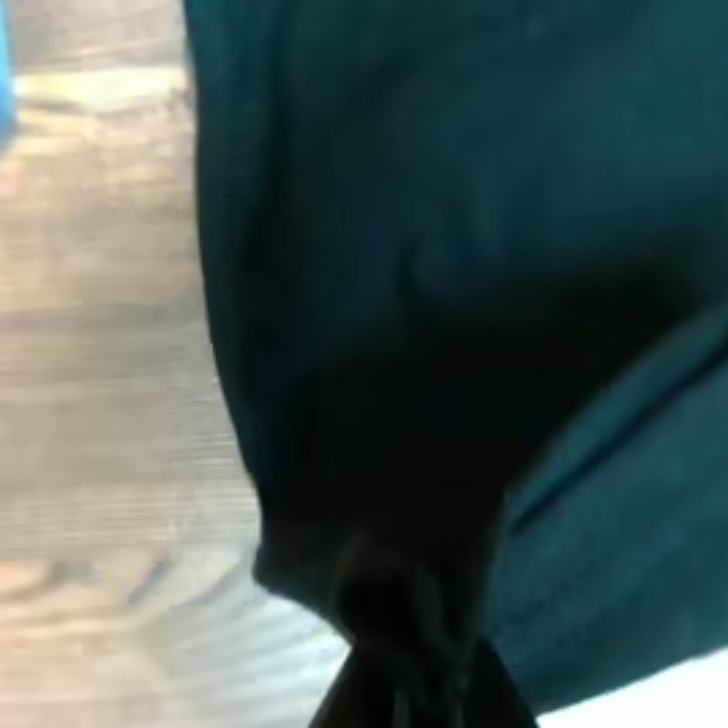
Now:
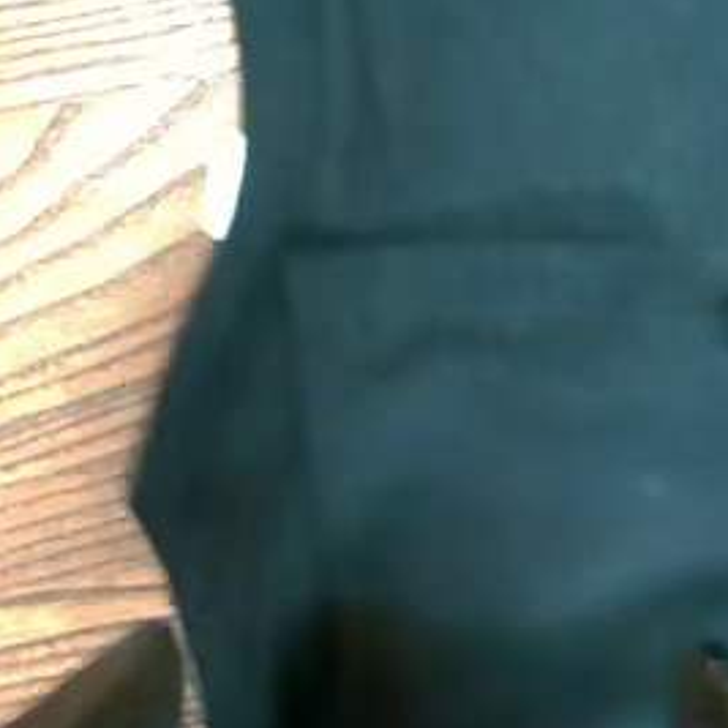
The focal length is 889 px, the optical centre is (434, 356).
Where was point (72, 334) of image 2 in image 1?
out of view
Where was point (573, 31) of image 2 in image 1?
out of view
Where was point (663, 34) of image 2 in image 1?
out of view
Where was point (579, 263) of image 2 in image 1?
out of view
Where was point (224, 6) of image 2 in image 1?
out of view
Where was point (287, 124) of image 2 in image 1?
out of view
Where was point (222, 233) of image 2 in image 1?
out of view
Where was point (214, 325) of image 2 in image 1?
out of view
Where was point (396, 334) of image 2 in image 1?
out of view
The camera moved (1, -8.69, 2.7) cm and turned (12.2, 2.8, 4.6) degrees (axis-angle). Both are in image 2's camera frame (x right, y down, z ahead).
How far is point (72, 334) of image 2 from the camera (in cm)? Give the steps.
In image 1: out of view, so can't triangulate
Estimated depth ≈ 22.3 cm
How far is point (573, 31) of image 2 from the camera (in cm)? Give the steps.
In image 1: out of view, so can't triangulate
Estimated depth ≈ 21.8 cm
